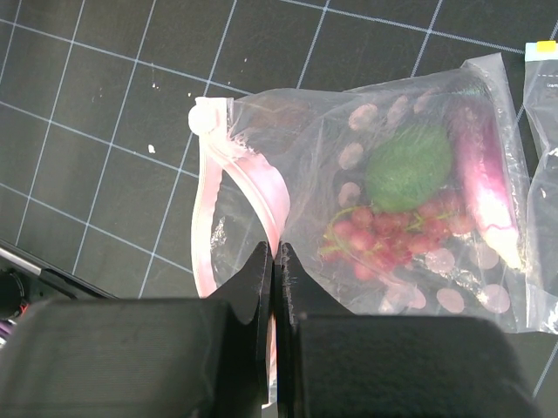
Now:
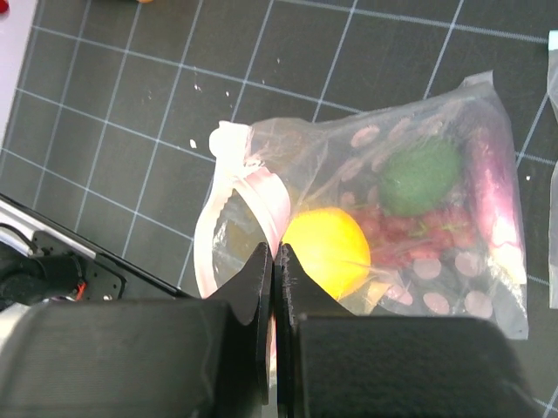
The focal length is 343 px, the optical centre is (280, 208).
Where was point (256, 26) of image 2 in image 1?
[221, 21]
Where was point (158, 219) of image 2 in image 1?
[113, 232]
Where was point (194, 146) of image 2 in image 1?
[153, 151]
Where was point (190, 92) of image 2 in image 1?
[147, 91]
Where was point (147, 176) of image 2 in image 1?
[100, 183]
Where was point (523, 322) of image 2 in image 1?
hidden
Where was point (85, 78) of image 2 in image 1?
[23, 70]
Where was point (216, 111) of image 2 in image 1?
[177, 112]
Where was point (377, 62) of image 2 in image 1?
[351, 66]
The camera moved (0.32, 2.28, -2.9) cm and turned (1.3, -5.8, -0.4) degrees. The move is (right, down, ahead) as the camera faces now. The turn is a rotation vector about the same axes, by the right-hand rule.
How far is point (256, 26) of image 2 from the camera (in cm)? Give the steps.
Match in image 1: (221, 21)
Lens distortion: small
With the camera's turn undone = (221, 21) rotated by (-1.3, 5.8, 0.4) degrees = (258, 33)
Parallax in y = 33 - 26 = 7 px, too small to triangulate
Depth ~ 42.7 cm
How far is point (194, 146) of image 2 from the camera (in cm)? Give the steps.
Match in image 1: (153, 151)
Lens distortion: small
With the camera's turn undone = (153, 151) rotated by (-1.3, 5.8, 0.4) degrees = (192, 160)
Parallax in y = 160 - 146 = 14 px
Pixels from centre = 160 - 208 = -48 px
Depth = (focal length * move down - pixels from centre * move ahead) / parallax = (343 * 2.28 - (-48) * (-2.9)) / 14 = (782.04 - 139.2) / 14 = 642.84 / 14 = 45.9 cm
